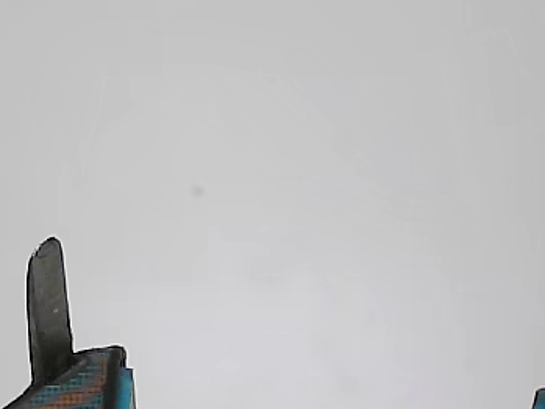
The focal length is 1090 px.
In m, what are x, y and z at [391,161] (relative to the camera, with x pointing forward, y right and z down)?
(0.306, 0.034, -0.012)

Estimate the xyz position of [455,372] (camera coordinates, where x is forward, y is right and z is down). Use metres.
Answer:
(0.281, 0.049, 0.045)

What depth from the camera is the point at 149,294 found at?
0.958 feet

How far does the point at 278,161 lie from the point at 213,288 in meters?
0.041

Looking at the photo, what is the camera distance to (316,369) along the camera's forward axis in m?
0.283

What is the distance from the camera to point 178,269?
295 millimetres

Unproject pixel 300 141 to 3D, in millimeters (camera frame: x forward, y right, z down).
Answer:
(309, 8, -18)

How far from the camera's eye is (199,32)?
0.324m

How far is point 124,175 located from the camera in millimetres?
306

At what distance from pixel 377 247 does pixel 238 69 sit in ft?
0.225

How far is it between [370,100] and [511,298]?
72mm

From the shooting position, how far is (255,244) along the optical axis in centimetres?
29.7

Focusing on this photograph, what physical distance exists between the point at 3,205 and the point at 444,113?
13.0 centimetres

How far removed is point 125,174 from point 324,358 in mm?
77

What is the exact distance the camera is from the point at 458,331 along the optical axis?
0.286 meters

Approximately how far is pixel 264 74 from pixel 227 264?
0.197ft

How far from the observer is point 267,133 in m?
0.310

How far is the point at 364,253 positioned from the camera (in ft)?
0.968
